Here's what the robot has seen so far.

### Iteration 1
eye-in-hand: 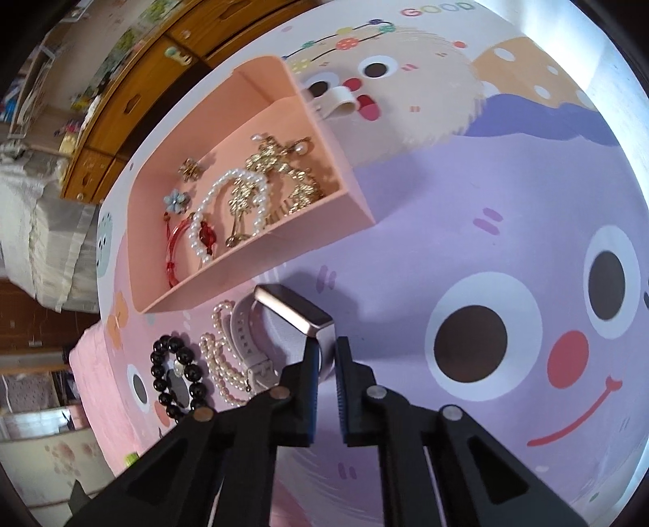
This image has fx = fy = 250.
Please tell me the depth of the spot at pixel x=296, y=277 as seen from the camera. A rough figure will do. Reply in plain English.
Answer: The camera sees the spot at pixel x=296, y=277 at a depth of 144 millimeters.
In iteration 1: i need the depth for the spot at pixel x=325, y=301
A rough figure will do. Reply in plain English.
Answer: Along the camera's viewing axis, the spot at pixel x=325, y=301 is 137 millimeters out.
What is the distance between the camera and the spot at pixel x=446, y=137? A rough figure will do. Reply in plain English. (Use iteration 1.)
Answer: Along the camera's viewing axis, the spot at pixel x=446, y=137 is 111 millimeters out.

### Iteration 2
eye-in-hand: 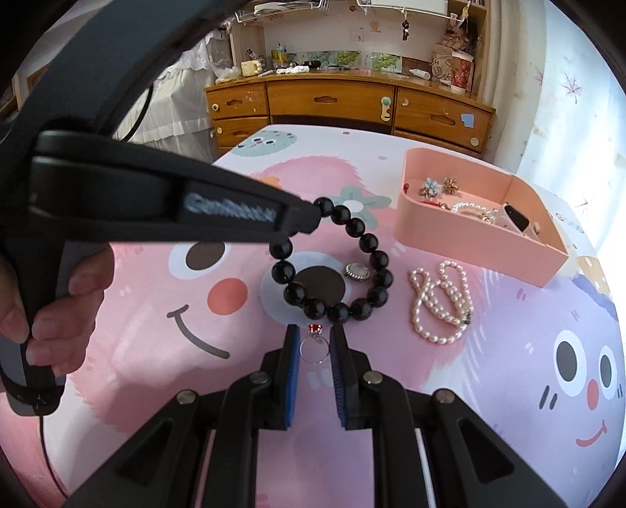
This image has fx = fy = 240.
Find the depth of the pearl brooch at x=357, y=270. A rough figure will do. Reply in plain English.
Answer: The camera's distance to the pearl brooch at x=357, y=270 comes out to 181 millimeters.
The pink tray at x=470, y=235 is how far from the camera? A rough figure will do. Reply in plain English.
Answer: The distance from the camera to the pink tray at x=470, y=235 is 162 millimeters.
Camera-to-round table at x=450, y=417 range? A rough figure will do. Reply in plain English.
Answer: The round table at x=450, y=417 has a depth from the camera of 54 millimeters.

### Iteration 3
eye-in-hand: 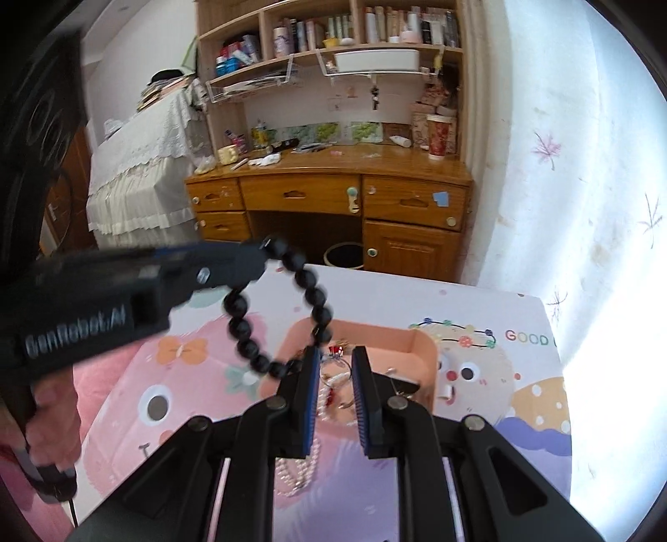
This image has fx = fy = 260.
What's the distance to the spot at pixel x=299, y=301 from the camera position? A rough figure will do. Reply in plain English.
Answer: The depth of the spot at pixel x=299, y=301 is 401 millimeters.
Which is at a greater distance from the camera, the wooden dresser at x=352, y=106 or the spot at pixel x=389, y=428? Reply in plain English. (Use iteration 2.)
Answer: Between the wooden dresser at x=352, y=106 and the spot at pixel x=389, y=428, the object deeper in the scene is the wooden dresser at x=352, y=106.

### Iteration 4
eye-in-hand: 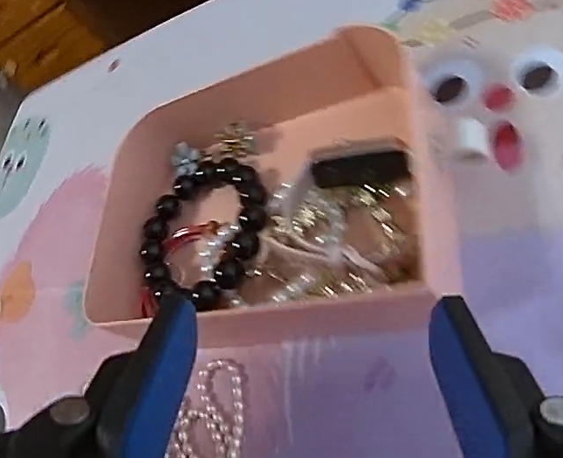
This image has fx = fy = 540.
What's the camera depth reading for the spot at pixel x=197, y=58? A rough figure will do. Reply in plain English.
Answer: From the viewpoint of this photo, the spot at pixel x=197, y=58 is 377 millimeters away.
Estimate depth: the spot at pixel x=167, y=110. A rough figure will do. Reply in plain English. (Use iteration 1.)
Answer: The camera's distance to the spot at pixel x=167, y=110 comes out to 539 millimeters.

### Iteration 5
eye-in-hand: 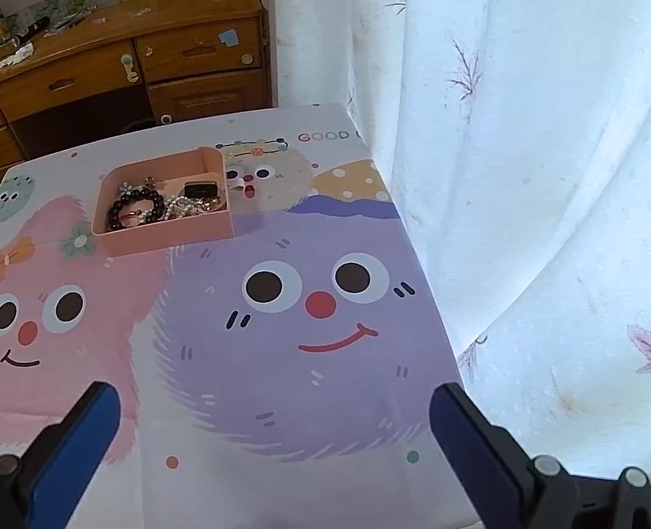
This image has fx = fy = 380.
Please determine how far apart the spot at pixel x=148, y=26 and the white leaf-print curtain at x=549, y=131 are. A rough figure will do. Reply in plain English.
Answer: The direct distance between the spot at pixel x=148, y=26 and the white leaf-print curtain at x=549, y=131 works out to 960 millimeters.
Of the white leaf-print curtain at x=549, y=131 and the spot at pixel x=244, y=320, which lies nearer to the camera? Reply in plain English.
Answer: Between the spot at pixel x=244, y=320 and the white leaf-print curtain at x=549, y=131, the nearer to the camera turns out to be the white leaf-print curtain at x=549, y=131.
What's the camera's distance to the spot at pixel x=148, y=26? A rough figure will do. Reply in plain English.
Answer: Seen from the camera, the spot at pixel x=148, y=26 lies at a depth of 743 millimeters.
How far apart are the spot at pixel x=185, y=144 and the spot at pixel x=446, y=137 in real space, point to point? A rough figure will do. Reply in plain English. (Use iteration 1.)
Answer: The spot at pixel x=446, y=137 lies at a distance from the spot at pixel x=185, y=144 of about 191 millimeters.
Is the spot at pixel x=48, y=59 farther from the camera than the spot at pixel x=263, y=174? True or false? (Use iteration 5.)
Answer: true
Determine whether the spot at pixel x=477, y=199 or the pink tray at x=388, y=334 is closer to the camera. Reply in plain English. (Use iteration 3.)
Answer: Measured from the camera, the closer of the spot at pixel x=477, y=199 and the pink tray at x=388, y=334 is the pink tray at x=388, y=334.
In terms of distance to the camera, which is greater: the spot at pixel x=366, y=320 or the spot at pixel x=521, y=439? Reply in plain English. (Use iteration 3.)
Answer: Of the spot at pixel x=366, y=320 and the spot at pixel x=521, y=439, the more remote from the camera is the spot at pixel x=366, y=320.
